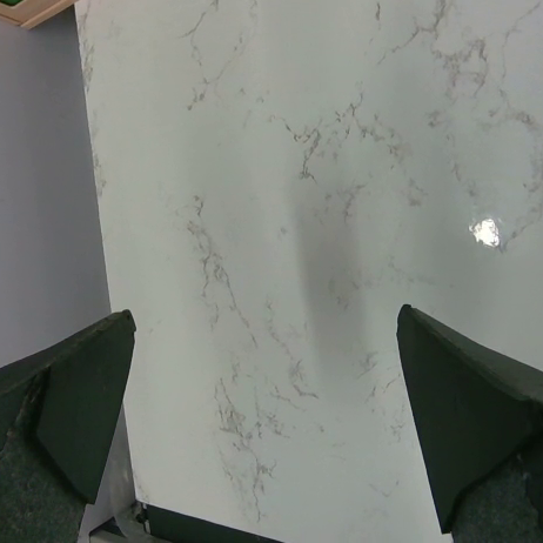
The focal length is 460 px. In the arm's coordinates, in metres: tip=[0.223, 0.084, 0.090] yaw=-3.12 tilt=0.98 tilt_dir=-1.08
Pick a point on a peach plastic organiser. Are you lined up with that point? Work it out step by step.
Peach plastic organiser: at (22, 2)
Spot straight below the gripper: (361, 295)
Offset right in the image ≈ -0.232 m
Offset up in the image ≈ 0.189 m
Image right, in the arm's axes = (cos(yaw), sin(yaw)) = (cos(-3.12), sin(-3.12)) = (-1.000, -0.022)
Image up, in the arm's axes = (-sin(yaw), cos(yaw)) = (0.022, -1.000)
Move = offset right × image right + offset up × image up = -0.232 × (-1.000, -0.022) + 0.189 × (0.022, -1.000) = (0.236, -0.184) m
New position = tip + move = (0.223, 0.084) + (0.236, -0.184) = (0.459, -0.100) m
Length of the move = √(0.236² + (-0.184)²) = 0.299 m
Lined up (within 0.02 m)? 0.299 ≥ 0.02, so no
